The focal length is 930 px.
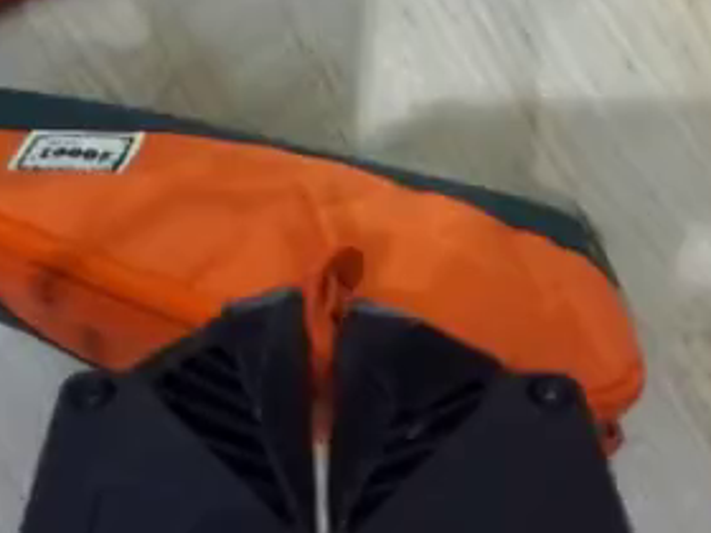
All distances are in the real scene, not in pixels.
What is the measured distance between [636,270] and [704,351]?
1.31 inches

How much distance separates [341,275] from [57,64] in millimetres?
149

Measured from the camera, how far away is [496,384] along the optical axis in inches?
5.95

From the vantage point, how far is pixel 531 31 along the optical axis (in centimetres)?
28.8

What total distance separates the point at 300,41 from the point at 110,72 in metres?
0.07

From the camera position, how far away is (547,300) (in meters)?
0.23

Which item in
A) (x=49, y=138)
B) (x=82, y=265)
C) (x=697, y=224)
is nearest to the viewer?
(x=82, y=265)

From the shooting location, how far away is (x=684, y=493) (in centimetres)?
30.4

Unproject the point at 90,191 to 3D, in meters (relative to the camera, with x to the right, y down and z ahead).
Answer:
(-0.066, -0.019, 0.229)

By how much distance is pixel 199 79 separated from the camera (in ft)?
0.99

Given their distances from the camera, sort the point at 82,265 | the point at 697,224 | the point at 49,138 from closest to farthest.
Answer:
the point at 82,265
the point at 49,138
the point at 697,224

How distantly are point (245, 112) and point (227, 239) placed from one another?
9.0 centimetres

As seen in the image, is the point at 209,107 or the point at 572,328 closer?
the point at 572,328

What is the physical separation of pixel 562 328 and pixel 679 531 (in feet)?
0.40

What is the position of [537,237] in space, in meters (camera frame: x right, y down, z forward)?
(0.045, -0.007, 0.234)

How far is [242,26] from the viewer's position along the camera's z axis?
11.73 inches

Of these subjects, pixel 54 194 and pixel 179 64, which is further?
pixel 179 64

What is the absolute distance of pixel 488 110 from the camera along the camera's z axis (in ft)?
0.96

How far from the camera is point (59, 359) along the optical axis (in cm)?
32.3

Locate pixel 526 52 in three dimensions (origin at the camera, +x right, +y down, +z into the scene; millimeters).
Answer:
(53, -67, 289)

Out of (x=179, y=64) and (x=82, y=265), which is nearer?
(x=82, y=265)

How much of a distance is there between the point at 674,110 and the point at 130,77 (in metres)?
0.17

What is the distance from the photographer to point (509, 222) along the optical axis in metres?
0.25
